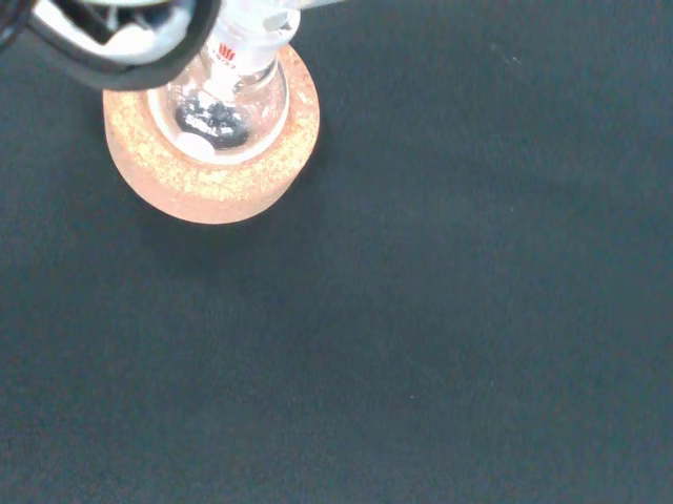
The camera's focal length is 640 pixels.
What's the distance to the spot at pixel (x=230, y=137) from the camera position (centimeters)? Answer: 23.1
Estimate how far from the lens the round-bottom flask at (x=220, y=99) is. In centimeters, please. Answer: 22.2
I need to know which is nearer the camera, the spot at pixel (x=521, y=362) or the spot at pixel (x=17, y=374). Answer: spot at pixel (x=17, y=374)
